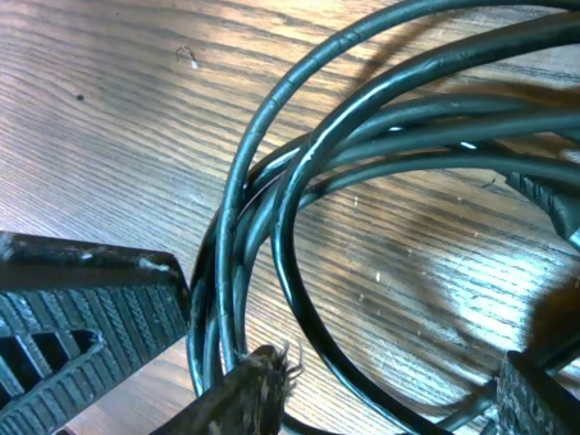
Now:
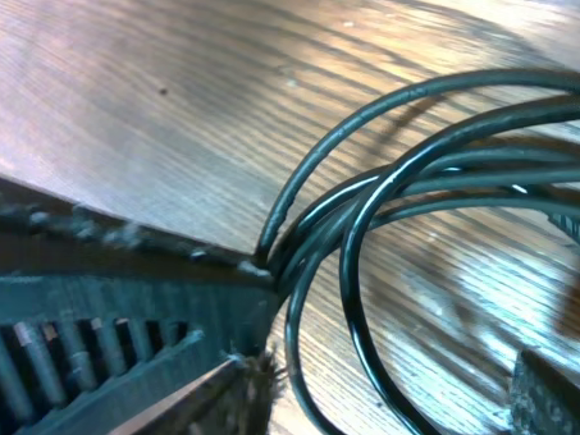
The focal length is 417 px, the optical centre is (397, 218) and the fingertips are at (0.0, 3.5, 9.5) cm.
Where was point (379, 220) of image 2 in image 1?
[311, 196]
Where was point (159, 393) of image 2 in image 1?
[69, 409]
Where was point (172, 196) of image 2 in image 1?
[111, 205]
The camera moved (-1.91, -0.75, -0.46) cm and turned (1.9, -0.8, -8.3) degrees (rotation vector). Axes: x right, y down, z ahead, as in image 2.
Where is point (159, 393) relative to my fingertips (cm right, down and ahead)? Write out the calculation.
Same point in image 1: (69, 409)
Lens distortion: small
With the camera's turn undone = (69, 409) rotated by (-1.9, 0.8, 8.3) degrees = (49, 374)
Shift in x = 49 − 159 = -110 px
Pixels from centre = 49 − 397 = -348 px
Depth = (focal length × move right − pixels from centre × move ahead) / shift = (417 × (-1.91) − (-348) × (-0.46)) / (-110) = (-796.47 − 160.08) / (-110) = -956.55 / (-110) = 8.7 cm
Right of the camera = (x − centre x) × depth / focal length = (159 − 397) × 8.7 / 417 = -5.0 cm
Down from the camera = (y − centre y) × depth / focal length = (393 − 218) × 8.7 / 417 = 3.7 cm
From the fingertips = (right, down, depth) − fingertips = (-5.0, 3.7, 8.7) − (0.0, 3.5, 9.5) = (-5.0, 0.2, -0.8) cm
Is that point where the fingertips would close? maybe
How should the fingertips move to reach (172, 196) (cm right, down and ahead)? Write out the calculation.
Same point in image 1: (111, 205)
Lens distortion: small
With the camera's turn undone = (111, 205) rotated by (-1.9, 0.8, 8.3) degrees = (124, 179)
Shift in x = 124 − 172 = -48 px
Pixels from centre = 124 − 397 = -273 px
Depth = (focal length × move right − pixels from centre × move ahead) / shift = (417 × (-1.91) − (-273) × (-0.46)) / (-48) = (-796.47 − 125.58) / (-48) = -922.05 / (-48) = 19.2 cm
Right of the camera = (x − centre x) × depth / focal length = (172 − 397) × 19.2 / 417 = -10.4 cm
Down from the camera = (y − centre y) × depth / focal length = (196 − 218) × 19.2 / 417 = -1.0 cm
From the fingertips = (right, down, depth) − fingertips = (-10.4, -1.0, 19.2) − (0.0, 3.5, 9.5) = (-10.4, -4.5, 9.7) cm
Is that point where the fingertips would close? no
